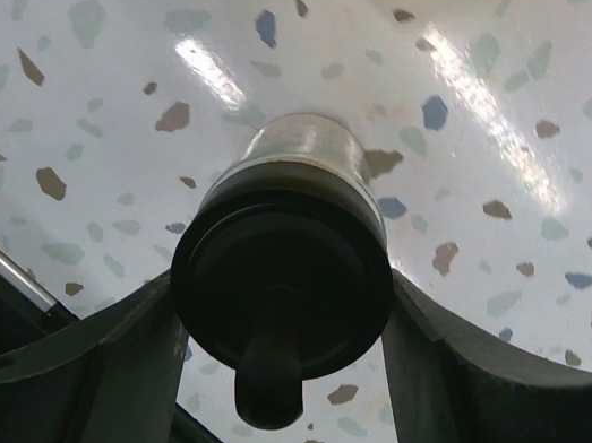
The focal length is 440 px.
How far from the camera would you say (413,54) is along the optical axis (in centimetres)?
19.6

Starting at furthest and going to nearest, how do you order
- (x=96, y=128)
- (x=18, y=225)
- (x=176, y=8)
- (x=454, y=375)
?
1. (x=18, y=225)
2. (x=96, y=128)
3. (x=176, y=8)
4. (x=454, y=375)

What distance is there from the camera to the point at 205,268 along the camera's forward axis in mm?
116

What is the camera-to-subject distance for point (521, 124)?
202 millimetres

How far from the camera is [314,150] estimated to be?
0.490ft

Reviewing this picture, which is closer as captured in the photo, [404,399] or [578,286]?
[404,399]

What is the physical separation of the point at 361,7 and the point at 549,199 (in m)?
0.131

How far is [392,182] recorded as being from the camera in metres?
0.219

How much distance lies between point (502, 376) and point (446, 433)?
0.023 metres

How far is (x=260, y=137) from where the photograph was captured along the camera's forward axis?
18.7 centimetres

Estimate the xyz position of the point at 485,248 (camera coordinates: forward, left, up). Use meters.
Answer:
(0.227, -0.099, -0.014)

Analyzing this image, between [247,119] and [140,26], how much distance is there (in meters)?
0.065

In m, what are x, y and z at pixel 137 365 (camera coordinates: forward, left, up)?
(0.099, 0.035, -0.032)

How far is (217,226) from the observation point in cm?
11.2

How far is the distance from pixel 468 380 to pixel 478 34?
0.563ft

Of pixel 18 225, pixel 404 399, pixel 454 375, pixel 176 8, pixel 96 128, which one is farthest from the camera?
pixel 18 225

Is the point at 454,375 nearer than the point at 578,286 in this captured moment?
Yes

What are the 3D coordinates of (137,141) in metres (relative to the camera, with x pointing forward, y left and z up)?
(0.225, 0.081, 0.041)

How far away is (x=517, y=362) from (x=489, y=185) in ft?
0.523

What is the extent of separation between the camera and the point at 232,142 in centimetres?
22.0

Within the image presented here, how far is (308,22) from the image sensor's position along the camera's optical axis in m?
0.195

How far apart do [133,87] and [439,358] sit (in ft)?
0.635

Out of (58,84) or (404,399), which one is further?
(58,84)
